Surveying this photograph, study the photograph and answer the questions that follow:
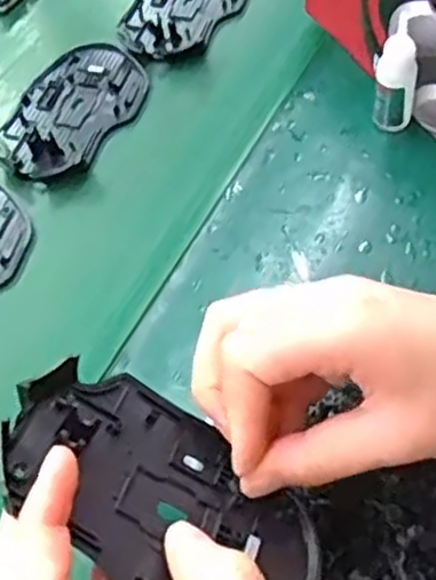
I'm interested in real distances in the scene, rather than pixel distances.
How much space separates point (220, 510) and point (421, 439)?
75 millimetres

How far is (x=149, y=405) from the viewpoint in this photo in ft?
0.964

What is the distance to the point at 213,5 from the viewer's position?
0.502m

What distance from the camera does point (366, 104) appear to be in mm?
429

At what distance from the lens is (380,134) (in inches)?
16.55

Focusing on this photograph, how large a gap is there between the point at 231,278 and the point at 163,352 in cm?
5.1

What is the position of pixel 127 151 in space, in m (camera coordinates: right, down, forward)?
(-0.054, -0.082, 0.447)

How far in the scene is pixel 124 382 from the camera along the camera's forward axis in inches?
11.60

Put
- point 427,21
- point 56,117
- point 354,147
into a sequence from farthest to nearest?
point 56,117
point 354,147
point 427,21

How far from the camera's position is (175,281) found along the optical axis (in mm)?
384

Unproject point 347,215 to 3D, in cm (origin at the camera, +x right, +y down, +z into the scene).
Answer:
(6.8, -3.9, 39.4)

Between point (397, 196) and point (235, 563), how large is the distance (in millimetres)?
222

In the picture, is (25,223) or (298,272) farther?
(25,223)

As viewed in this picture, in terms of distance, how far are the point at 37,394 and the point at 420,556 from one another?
0.160 m

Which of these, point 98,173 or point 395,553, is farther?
point 98,173

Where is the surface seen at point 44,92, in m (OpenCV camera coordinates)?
(-0.109, -0.125, 0.472)

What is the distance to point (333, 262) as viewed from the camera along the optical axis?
384 millimetres

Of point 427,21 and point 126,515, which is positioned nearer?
point 126,515

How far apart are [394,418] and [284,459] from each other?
0.041 meters

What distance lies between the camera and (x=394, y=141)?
41.8 centimetres

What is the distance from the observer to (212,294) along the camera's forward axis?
38.3cm

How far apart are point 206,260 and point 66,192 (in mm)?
99

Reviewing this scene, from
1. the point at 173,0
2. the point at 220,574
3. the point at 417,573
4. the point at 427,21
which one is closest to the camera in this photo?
the point at 220,574
